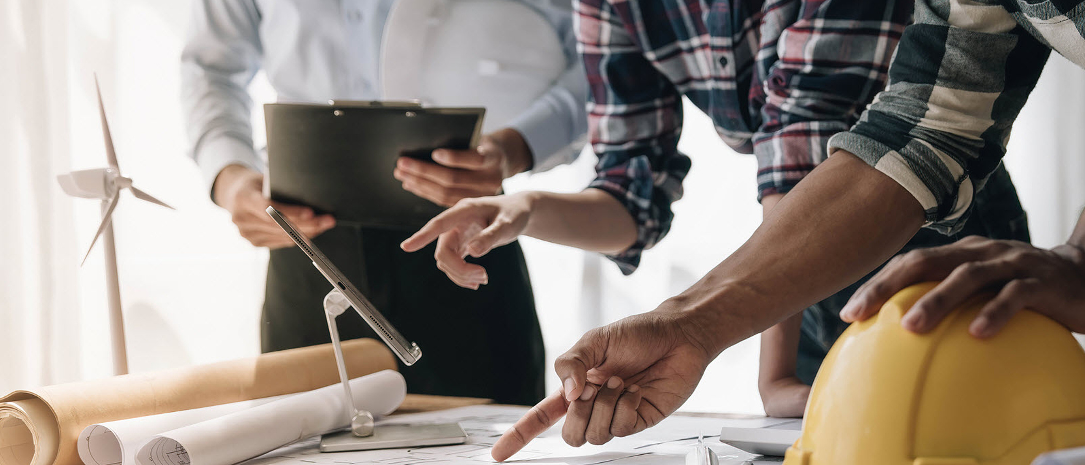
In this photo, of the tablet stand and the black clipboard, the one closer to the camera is the tablet stand.
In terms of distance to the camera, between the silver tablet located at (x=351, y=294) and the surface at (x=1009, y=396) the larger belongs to the silver tablet located at (x=351, y=294).
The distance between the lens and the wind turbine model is 1.3m.
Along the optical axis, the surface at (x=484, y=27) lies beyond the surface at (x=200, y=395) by 0.8m.
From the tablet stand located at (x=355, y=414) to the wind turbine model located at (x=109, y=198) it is 0.4m.
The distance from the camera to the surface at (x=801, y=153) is 1.2m.
